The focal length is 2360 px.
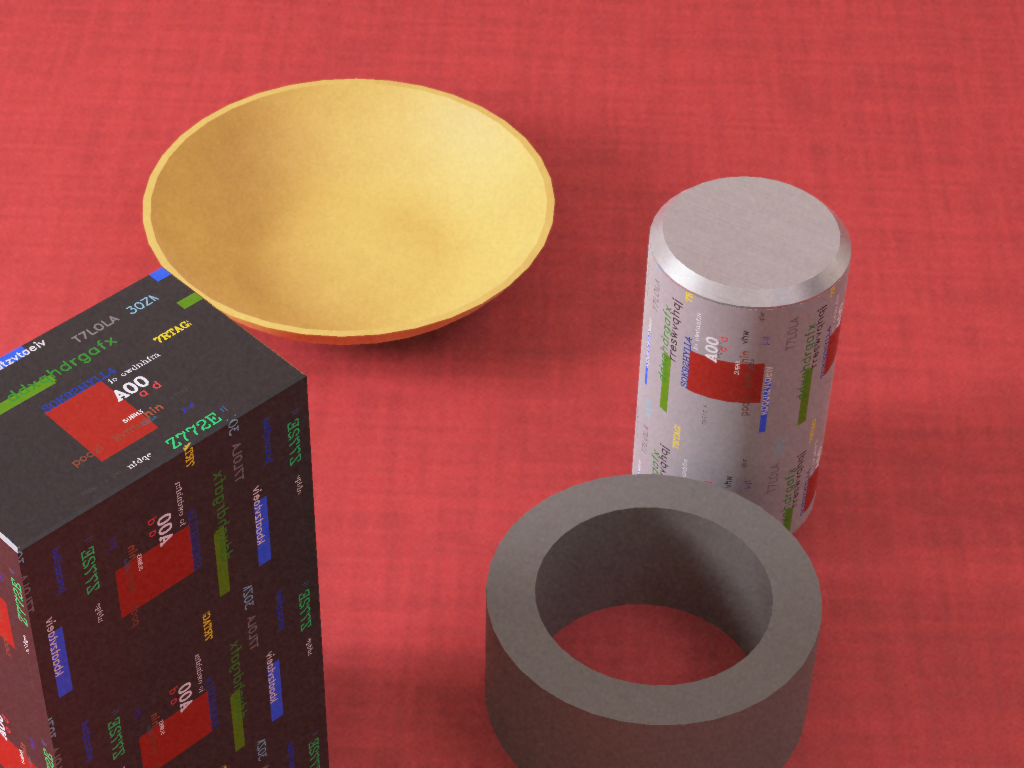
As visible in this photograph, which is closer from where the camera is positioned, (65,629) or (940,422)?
(65,629)

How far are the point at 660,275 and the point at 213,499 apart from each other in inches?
7.53

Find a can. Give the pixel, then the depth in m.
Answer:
(741, 340), 0.757 m

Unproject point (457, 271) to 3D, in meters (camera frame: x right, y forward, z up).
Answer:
(-0.022, 0.934, 0.045)

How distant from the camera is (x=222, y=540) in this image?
2.137 ft

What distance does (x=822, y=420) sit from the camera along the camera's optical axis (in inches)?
31.74

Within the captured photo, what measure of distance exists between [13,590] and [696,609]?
27.8 centimetres

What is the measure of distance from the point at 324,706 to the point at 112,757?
0.09m

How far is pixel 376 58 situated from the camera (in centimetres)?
104.6

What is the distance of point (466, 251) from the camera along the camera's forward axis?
94.1 centimetres

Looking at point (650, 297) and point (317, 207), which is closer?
point (650, 297)

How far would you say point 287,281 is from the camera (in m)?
0.93

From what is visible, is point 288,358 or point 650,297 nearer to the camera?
point 650,297

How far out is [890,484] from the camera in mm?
857

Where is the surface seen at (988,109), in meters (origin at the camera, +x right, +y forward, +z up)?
(0.207, 1.026, 0.119)

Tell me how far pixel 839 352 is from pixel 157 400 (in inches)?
13.99

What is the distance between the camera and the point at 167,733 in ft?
2.23

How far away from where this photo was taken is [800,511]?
82.7 centimetres
